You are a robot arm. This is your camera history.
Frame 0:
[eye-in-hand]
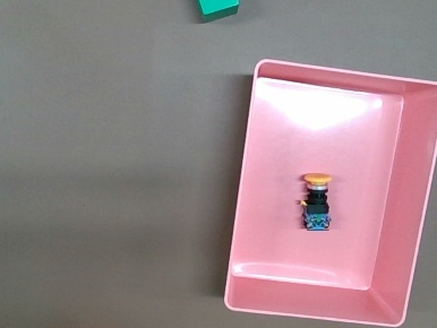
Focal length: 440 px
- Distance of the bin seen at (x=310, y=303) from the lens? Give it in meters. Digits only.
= 0.605
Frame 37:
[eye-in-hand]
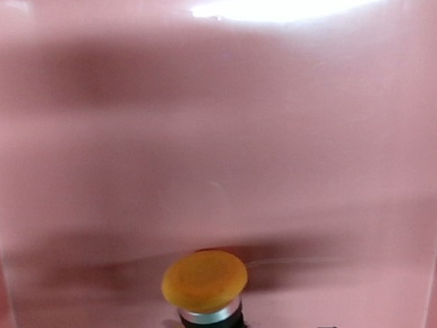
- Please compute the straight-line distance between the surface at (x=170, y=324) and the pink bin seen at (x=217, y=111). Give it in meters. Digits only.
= 0.116
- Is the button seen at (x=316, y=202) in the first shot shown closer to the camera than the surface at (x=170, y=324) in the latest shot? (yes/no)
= No
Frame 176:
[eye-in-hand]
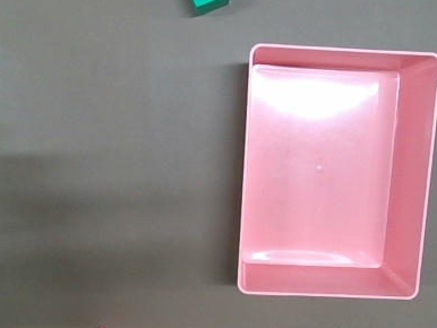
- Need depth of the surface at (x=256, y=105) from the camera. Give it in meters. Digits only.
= 0.645
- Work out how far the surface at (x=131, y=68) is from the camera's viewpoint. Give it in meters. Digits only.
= 0.641
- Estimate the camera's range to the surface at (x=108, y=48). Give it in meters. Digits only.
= 0.637
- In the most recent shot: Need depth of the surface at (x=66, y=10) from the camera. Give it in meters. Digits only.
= 0.631
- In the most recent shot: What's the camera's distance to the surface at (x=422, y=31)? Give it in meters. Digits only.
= 0.640
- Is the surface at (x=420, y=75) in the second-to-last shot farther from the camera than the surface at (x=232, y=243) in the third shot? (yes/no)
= No
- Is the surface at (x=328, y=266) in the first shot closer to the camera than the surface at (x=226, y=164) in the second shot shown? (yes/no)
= No
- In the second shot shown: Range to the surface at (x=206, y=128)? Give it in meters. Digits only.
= 0.197
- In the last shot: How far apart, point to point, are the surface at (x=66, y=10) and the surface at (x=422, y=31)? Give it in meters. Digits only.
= 0.515
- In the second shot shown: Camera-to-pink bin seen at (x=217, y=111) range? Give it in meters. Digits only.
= 0.194
